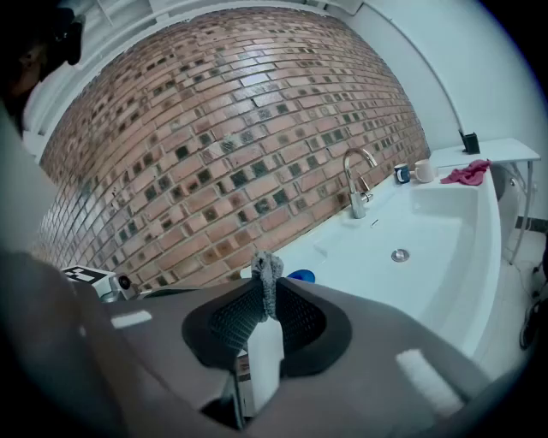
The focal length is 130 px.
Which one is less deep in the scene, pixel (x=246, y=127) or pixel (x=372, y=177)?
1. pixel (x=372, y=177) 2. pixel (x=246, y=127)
2. pixel (x=246, y=127)

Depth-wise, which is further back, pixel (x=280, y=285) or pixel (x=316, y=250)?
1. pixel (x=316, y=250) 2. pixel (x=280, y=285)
1. pixel (x=316, y=250)

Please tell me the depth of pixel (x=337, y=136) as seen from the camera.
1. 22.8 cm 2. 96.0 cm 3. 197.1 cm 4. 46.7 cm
4. 46.7 cm

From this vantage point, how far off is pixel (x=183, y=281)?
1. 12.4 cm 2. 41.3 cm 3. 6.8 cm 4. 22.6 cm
2. 41.3 cm

